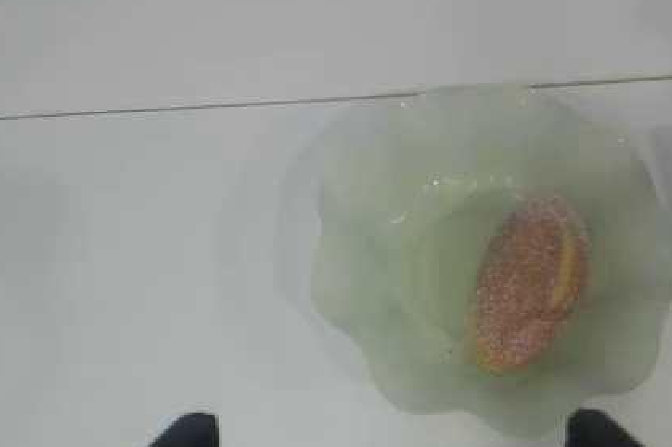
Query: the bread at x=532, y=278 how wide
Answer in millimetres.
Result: Probably around 58mm.
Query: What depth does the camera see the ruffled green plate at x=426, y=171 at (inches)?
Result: The ruffled green plate at x=426, y=171 sits about 20.3in away.
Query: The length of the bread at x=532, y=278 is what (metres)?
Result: 0.113m or so.
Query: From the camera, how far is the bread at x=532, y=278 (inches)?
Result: The bread at x=532, y=278 sits about 17.6in away.
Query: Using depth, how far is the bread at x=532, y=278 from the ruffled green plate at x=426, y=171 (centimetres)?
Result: Just about 11.2cm.
